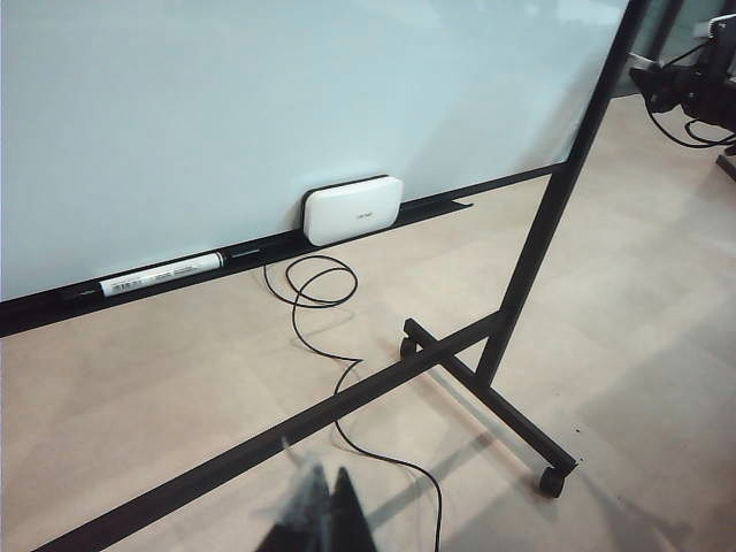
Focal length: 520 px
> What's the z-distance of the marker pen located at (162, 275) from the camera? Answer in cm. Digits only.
47.9
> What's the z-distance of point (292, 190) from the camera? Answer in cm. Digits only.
53.9
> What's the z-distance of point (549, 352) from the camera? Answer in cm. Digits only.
152.4
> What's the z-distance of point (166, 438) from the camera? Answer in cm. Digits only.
112.2
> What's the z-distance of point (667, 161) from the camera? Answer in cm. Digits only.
302.3
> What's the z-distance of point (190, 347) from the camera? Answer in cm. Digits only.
133.9
